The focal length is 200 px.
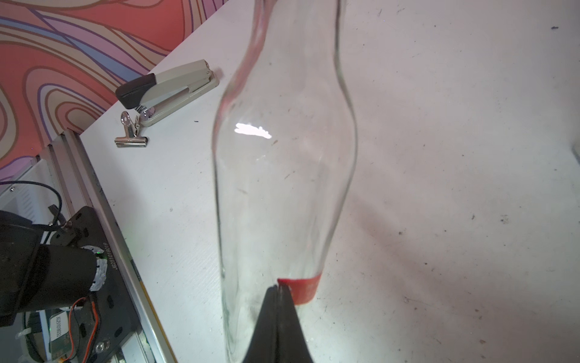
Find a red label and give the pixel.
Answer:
[305,290]

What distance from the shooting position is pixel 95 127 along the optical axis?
0.392 metres

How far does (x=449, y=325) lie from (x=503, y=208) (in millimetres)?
114

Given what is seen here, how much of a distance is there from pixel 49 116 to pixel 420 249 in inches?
24.76

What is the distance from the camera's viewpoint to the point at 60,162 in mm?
375

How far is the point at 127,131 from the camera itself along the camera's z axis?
33.8 cm

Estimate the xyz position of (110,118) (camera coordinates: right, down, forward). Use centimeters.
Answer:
(-32.6, -11.2, 39.1)

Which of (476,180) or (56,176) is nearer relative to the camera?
(476,180)

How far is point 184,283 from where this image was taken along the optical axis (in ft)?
0.781

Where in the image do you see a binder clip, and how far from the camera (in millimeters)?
(130, 135), 340 millimeters

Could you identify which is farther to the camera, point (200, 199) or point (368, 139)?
point (200, 199)

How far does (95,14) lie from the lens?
354mm

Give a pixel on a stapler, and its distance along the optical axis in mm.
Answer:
(169, 90), 326 mm

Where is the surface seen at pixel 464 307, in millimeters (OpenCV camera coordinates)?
(156, 99, 171)

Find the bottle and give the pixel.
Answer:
(282, 156)

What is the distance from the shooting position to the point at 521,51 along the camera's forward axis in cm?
24.3

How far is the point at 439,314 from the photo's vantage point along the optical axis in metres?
0.174

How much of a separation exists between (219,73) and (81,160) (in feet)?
0.936

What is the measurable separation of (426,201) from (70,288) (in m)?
0.395

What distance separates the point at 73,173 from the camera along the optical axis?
1.158ft

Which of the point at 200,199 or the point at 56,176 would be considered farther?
the point at 56,176
